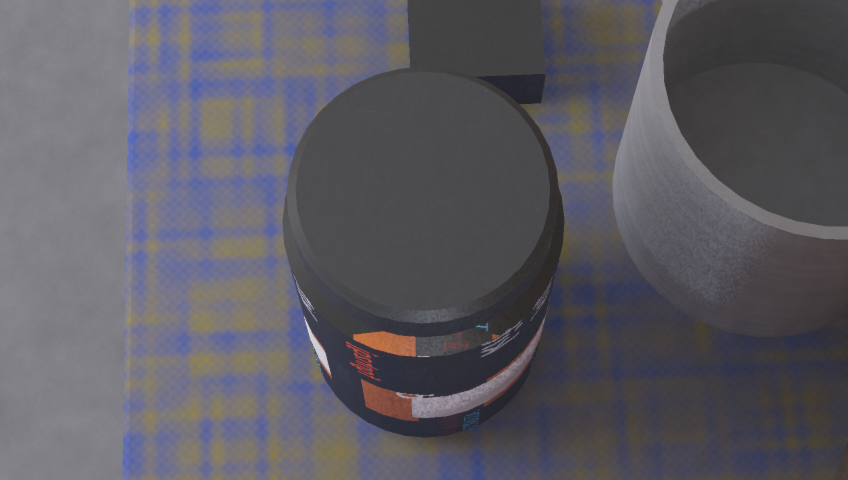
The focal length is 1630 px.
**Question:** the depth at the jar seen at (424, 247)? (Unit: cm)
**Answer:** 33.0 centimeters.

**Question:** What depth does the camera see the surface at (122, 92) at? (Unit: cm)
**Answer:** 139.5 centimeters.

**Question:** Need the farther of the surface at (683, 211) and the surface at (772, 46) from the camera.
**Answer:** The surface at (772, 46).

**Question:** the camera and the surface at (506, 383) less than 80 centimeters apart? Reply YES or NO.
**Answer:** YES.

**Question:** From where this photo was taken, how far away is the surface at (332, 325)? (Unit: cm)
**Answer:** 34.5 centimeters.

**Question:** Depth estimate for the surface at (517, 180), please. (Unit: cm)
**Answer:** 33.4 centimeters.

